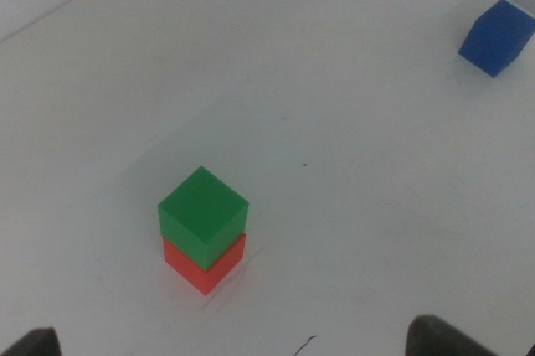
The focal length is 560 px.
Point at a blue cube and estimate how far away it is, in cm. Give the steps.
Pixel: (505, 26)
Edges: (475, 21), (519, 52)
Span in the image = √((519 - 475)² + (52 - 21)²) = 54 px
Physical span ≈ 5.5 cm
Depth = focal length × physical span / span in the image = 560 × 5.5 / 54 = 57.0 cm
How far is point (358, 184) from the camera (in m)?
0.56
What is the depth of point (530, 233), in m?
0.53
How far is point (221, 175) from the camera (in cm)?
57.3
